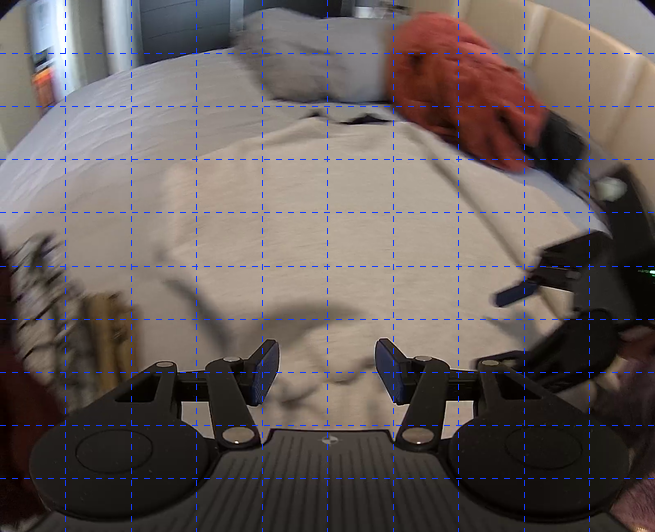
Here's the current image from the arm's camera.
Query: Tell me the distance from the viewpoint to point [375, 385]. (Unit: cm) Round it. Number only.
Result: 24
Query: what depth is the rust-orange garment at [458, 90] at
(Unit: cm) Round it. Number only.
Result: 49
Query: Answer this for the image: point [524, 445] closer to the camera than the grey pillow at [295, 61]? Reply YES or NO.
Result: YES
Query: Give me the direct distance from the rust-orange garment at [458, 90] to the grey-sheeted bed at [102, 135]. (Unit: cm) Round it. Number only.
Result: 79
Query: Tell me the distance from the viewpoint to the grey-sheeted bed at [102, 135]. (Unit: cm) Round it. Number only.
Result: 52
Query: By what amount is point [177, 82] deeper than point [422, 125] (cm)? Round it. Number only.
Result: 15
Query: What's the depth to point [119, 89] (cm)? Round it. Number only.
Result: 77
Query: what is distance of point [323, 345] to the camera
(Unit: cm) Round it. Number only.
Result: 26
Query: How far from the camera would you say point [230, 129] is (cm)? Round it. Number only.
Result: 53
